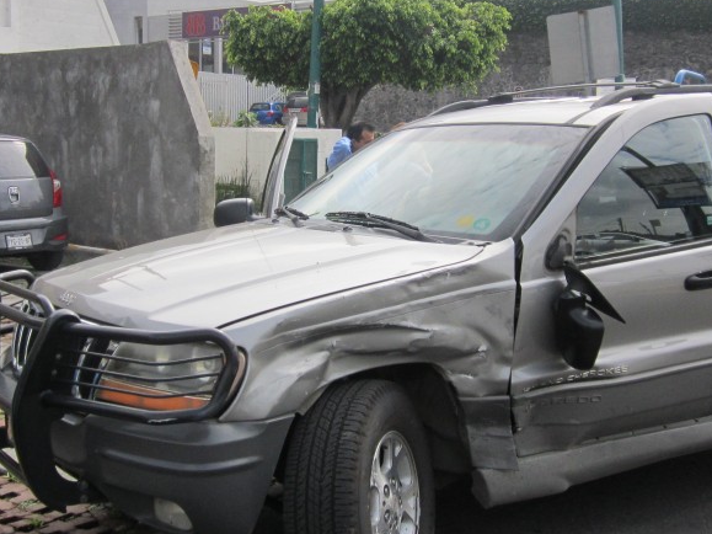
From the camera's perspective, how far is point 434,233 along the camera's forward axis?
14.2 feet

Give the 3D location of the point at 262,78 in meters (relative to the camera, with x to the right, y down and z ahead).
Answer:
(-2.36, -4.77, 27.85)

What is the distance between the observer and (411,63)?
25732 mm

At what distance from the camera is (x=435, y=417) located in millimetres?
4025

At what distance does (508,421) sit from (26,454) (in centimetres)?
168

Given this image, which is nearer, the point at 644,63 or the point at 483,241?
the point at 483,241

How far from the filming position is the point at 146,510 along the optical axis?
3444 mm

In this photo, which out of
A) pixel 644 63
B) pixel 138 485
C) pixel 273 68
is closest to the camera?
pixel 138 485

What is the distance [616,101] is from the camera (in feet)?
15.8

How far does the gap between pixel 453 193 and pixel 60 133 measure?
9292mm

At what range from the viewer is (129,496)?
136 inches

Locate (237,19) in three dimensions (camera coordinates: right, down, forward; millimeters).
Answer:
(-2944, -6176, 27467)

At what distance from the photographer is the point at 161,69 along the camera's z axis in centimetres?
1151

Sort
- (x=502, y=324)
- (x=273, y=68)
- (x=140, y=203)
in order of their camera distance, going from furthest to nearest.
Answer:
(x=273, y=68), (x=140, y=203), (x=502, y=324)

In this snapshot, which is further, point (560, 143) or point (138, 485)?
point (560, 143)

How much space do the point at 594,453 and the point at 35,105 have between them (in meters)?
10.5

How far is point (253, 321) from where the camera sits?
3.39m

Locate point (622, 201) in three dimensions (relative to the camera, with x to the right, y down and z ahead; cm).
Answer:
(106, -26, 444)

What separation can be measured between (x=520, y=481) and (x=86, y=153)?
9.54m

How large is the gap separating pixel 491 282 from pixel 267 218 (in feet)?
4.89

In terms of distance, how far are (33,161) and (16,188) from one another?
0.46 metres

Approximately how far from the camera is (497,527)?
4.70 metres

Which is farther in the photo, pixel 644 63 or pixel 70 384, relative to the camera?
pixel 644 63
